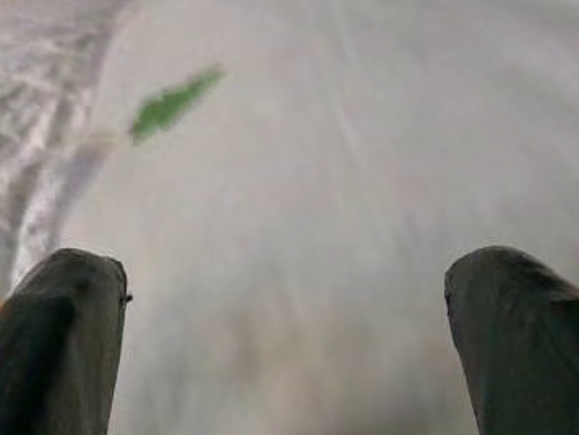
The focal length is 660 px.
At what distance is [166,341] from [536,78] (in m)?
0.13

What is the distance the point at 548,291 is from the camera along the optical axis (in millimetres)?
84

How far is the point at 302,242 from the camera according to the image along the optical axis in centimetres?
17.9

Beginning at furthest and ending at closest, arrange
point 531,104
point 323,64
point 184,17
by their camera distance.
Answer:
point 184,17 → point 323,64 → point 531,104

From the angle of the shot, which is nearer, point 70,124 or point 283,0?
point 283,0

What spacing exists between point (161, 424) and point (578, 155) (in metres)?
0.13

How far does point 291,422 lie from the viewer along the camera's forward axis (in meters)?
0.16

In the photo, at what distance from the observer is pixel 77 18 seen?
2.922ft

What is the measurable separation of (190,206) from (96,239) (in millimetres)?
36

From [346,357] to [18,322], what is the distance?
0.11m

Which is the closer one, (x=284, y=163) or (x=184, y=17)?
(x=284, y=163)

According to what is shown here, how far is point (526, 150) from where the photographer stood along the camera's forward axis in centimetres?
18.4

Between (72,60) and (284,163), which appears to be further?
(72,60)

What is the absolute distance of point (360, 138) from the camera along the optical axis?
198mm

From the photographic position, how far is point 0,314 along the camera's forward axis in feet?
0.24

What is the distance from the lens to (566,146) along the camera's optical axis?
0.18 meters

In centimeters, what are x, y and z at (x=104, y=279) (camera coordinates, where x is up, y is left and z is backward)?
(-0.9, 2.6, -9.0)

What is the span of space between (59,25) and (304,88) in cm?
74.5

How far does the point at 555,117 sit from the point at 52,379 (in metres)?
0.17

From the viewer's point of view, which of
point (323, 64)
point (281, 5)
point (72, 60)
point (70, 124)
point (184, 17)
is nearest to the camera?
point (323, 64)

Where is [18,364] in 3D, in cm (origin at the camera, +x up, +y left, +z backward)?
(-1.5, 2.7, -6.4)

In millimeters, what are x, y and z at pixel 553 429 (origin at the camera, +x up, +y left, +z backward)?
(-23, -29, -74)

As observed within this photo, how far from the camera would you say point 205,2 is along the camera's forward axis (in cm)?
33.3
